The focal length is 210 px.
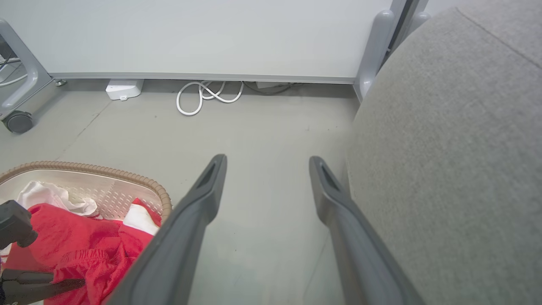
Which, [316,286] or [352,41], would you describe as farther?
[352,41]

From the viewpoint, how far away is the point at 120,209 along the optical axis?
33.7cm

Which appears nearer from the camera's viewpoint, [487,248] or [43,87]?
[487,248]

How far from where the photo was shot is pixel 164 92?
2.164 feet

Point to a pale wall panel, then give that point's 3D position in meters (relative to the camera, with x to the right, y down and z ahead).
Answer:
[211,34], at (-0.140, -0.281, 0.497)

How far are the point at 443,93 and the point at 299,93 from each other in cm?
52.5

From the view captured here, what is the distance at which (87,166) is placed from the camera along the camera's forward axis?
28.3 cm

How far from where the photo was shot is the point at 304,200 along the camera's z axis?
0.420 metres

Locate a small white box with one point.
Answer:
[123, 89]

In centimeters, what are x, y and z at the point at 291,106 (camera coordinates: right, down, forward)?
(6.5, -12.9, 61.2)

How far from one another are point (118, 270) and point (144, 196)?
9.4 centimetres

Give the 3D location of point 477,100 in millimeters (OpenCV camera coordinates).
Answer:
(130, -31, 123)

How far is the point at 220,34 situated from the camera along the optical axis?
1.631ft

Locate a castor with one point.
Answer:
(16, 123)

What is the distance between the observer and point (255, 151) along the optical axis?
1.652 ft

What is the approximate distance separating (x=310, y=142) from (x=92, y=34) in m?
0.628

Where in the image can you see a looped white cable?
[203, 95]

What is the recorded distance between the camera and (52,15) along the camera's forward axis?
47.5 cm

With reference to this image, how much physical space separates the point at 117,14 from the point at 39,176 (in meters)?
0.405

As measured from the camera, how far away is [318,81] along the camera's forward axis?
1.900 feet
